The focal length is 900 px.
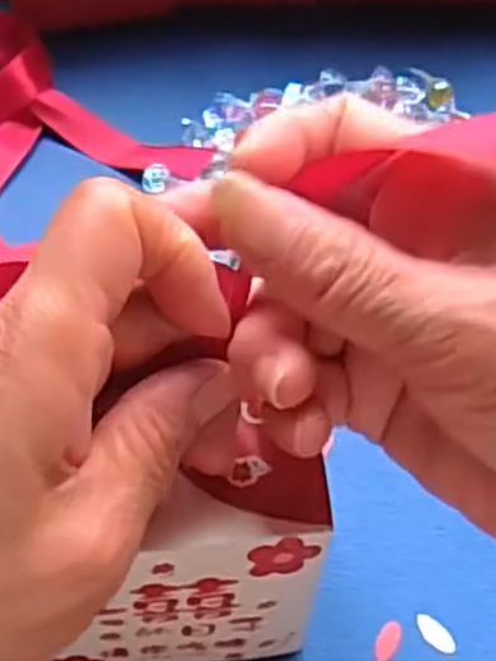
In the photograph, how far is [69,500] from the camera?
0.17m

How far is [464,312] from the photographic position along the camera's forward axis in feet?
0.55

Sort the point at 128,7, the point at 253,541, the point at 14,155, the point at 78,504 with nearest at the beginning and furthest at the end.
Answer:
the point at 78,504
the point at 253,541
the point at 14,155
the point at 128,7

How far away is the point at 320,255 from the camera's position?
0.18 m

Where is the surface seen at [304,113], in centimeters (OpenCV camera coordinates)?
(1.3, -5.0, 20.5)

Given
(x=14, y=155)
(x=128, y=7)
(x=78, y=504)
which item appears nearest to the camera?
(x=78, y=504)

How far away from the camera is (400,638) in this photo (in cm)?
28.5

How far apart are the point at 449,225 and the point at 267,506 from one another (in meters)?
0.08

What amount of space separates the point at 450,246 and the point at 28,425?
0.302 ft

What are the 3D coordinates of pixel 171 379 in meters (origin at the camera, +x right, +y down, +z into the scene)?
(-0.017, 0.011, 0.199)

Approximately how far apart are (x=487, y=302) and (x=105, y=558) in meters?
0.09

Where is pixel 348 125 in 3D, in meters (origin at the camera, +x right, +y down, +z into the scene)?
(0.023, -0.048, 0.207)

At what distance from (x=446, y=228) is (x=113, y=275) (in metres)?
0.07

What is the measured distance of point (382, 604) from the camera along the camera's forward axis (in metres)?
0.29

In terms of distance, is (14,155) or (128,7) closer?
(14,155)

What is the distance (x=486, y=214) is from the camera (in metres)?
0.19

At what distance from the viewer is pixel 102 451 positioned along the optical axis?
0.19 m

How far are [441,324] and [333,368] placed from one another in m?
0.05

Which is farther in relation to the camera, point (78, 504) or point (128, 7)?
point (128, 7)

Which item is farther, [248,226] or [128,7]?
[128,7]

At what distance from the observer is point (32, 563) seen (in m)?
0.17

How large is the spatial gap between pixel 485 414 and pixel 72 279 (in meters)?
0.08

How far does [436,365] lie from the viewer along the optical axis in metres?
0.17
